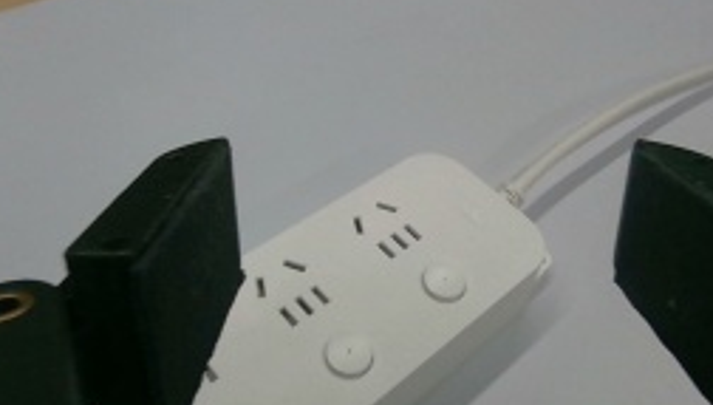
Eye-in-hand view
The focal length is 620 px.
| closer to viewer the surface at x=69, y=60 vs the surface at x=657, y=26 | the surface at x=69, y=60 |
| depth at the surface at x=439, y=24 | 36.7 cm |
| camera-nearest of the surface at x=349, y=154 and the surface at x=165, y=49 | the surface at x=349, y=154 |
